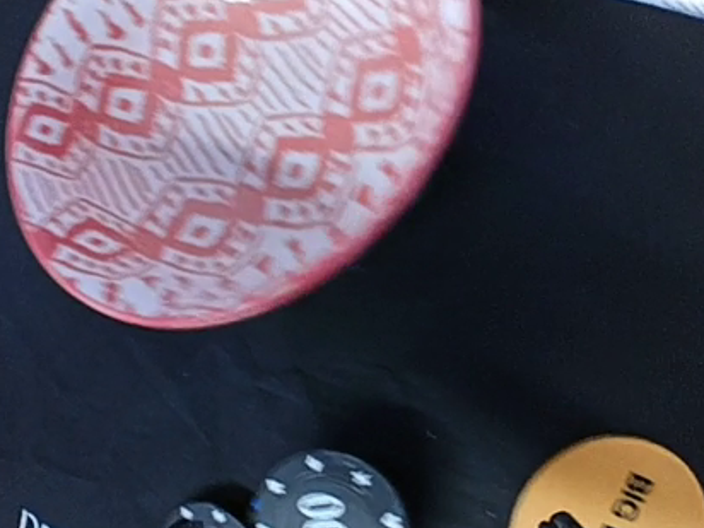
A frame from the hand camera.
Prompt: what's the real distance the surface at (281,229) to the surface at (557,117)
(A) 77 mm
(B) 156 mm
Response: (A)

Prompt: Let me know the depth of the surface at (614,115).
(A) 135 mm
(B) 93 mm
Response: (A)

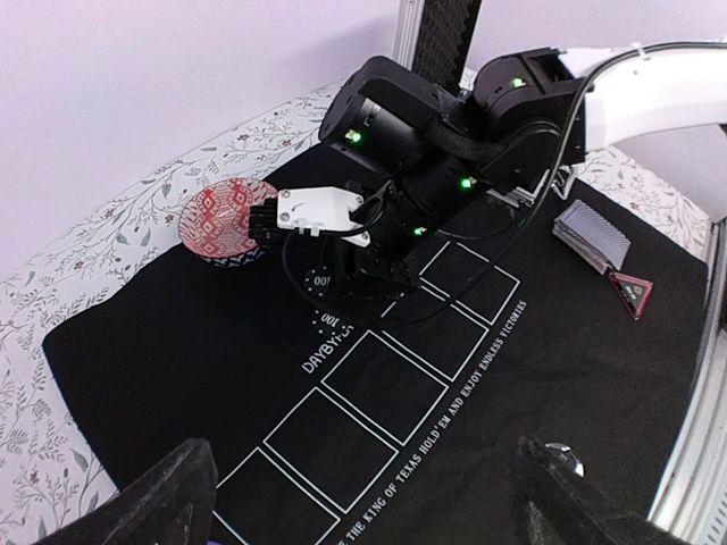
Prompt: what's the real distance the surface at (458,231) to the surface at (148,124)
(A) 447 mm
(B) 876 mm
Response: (A)

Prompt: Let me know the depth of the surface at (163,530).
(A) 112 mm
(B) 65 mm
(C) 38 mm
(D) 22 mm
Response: (B)

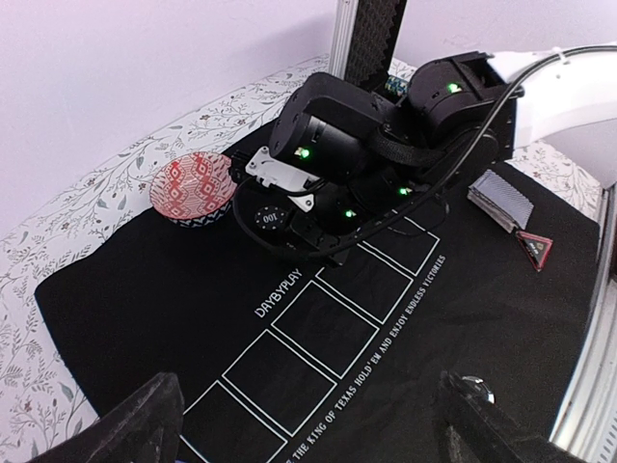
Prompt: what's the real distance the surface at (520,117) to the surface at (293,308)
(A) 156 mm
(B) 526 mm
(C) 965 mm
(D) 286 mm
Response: (D)

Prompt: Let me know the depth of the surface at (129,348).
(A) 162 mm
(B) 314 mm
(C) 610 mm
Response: (B)

